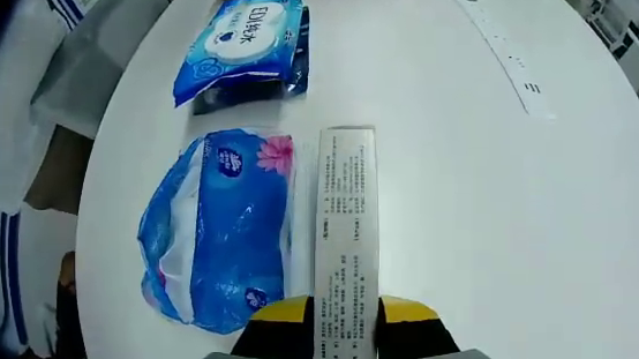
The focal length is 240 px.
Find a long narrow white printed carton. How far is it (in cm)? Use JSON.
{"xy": [346, 247], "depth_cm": 9.8}
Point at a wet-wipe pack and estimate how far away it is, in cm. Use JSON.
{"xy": [246, 39], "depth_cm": 17.4}
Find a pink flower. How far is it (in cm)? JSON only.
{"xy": [277, 155], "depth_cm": 14.6}
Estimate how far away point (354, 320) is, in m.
0.089
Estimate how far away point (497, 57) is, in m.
0.218
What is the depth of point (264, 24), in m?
0.183
